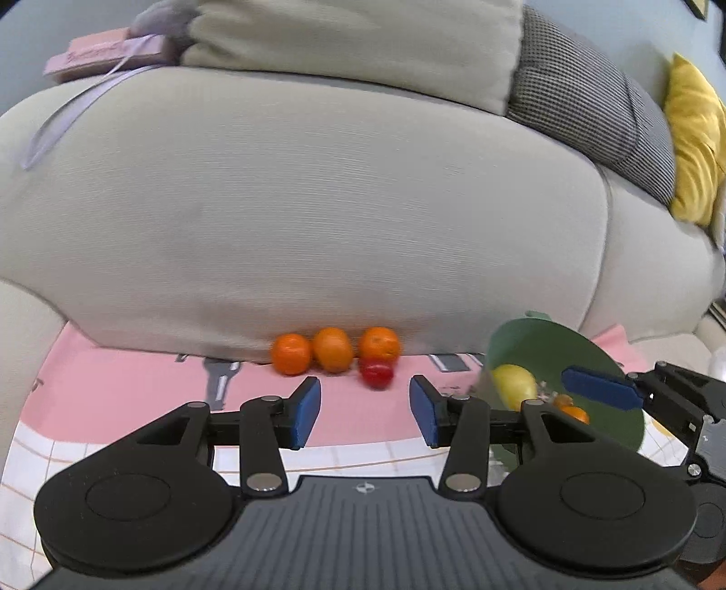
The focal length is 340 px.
(1) I'm about to grab the red fruit. How wide is it in mm?
Solution: approx. 31 millimeters
(2) how far away is the red fruit from the camera in this shot
I need it in mm.
Solution: approx. 314 millimeters
